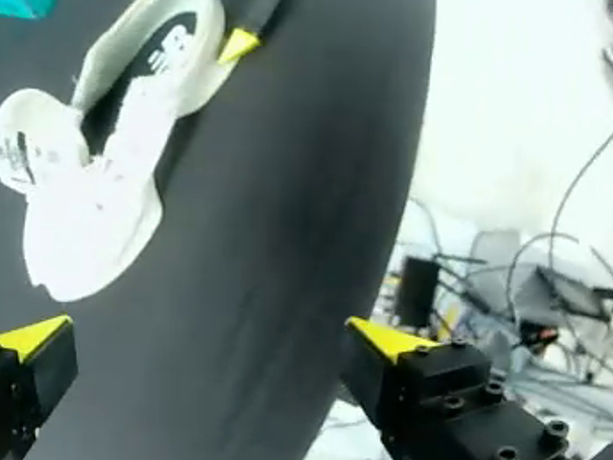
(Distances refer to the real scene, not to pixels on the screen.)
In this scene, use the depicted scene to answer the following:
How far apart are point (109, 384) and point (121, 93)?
10.68 inches

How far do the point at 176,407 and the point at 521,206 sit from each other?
1385 mm

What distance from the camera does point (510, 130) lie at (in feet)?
4.243

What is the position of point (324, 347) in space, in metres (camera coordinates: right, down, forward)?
(0.020, 0.109, 0.340)

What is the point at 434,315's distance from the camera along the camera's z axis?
105.6 cm

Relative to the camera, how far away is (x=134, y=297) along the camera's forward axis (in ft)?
0.997

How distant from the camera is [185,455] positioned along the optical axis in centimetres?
31.1

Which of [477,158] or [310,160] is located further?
[477,158]

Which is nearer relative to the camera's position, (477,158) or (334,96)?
(334,96)

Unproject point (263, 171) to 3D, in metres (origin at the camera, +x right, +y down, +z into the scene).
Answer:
(-0.037, -0.052, 0.329)

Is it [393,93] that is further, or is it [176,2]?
[393,93]

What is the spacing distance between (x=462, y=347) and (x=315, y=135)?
281 millimetres

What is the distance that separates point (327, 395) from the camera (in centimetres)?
34.0

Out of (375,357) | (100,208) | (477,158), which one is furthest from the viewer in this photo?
(477,158)

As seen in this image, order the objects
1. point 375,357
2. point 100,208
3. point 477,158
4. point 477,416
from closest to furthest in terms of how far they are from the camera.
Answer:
point 477,416, point 375,357, point 100,208, point 477,158

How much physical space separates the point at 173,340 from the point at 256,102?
23.0 centimetres

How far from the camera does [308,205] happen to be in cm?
33.7

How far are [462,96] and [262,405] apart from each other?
127.7 cm

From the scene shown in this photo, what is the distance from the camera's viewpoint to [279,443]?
0.331 m

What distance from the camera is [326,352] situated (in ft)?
1.115

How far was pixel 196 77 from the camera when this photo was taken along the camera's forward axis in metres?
0.267

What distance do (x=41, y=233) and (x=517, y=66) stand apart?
1.731m

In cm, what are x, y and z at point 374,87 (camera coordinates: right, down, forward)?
(7.3, -13.8, 35.5)
